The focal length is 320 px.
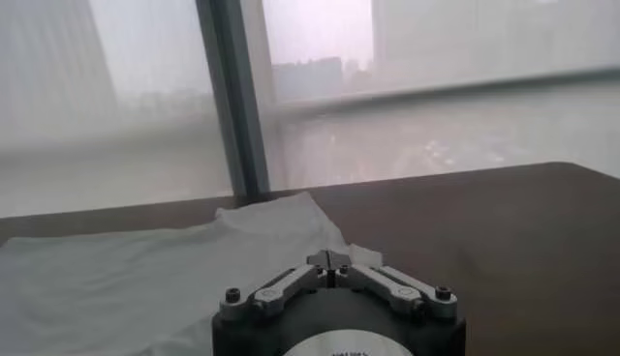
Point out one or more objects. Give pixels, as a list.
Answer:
- shirt [145,271]

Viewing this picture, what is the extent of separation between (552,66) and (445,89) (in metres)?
0.234

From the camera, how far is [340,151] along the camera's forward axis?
798 millimetres

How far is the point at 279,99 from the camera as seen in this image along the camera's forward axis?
76.1cm

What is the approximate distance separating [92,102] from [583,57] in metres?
1.137

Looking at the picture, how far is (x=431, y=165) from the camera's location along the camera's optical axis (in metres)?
0.800

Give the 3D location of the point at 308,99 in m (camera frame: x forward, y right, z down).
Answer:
(0.758, -0.012, -0.195)

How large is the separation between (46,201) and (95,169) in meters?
0.172

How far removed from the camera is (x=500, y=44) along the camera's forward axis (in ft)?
2.282

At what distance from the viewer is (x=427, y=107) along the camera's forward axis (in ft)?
2.473

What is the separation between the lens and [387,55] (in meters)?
0.721

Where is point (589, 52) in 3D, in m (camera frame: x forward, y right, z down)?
(0.698, 0.604, -0.283)

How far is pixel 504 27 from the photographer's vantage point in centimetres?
68.6

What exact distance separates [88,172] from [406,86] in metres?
0.834

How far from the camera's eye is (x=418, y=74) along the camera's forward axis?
2.387 ft
